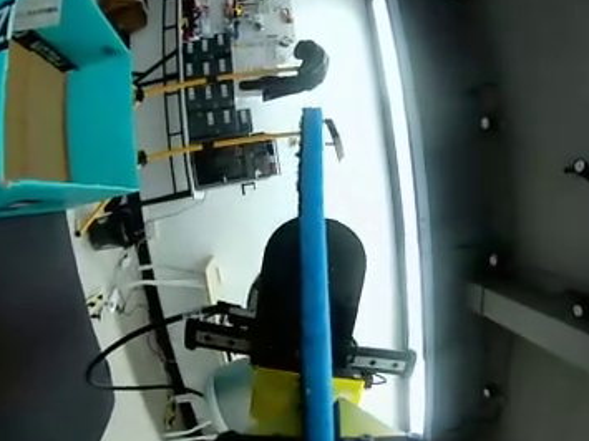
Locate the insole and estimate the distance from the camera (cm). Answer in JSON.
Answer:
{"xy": [316, 267], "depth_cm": 9.3}

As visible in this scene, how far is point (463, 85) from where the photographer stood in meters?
3.014

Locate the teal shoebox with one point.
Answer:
[15,85]

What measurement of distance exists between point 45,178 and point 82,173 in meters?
0.096

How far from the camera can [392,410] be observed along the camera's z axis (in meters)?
3.404

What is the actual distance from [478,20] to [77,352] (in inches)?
150.51

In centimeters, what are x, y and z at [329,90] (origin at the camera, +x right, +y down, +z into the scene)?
(31.2, -125.6, 317.9)

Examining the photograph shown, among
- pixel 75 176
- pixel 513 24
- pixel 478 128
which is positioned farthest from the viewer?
pixel 478 128

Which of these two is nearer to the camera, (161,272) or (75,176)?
(75,176)

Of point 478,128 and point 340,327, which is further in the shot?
point 478,128

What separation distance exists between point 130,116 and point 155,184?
8.373 ft

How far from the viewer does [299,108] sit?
3119 millimetres

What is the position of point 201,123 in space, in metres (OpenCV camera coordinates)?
(-0.728, -0.776, 2.618)

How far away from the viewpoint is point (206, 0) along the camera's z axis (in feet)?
8.927

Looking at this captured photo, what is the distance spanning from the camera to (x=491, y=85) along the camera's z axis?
2.798 metres

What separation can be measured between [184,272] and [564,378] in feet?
11.604

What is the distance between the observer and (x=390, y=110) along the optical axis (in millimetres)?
3013

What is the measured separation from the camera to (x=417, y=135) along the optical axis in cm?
290.8

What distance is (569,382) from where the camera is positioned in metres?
2.035
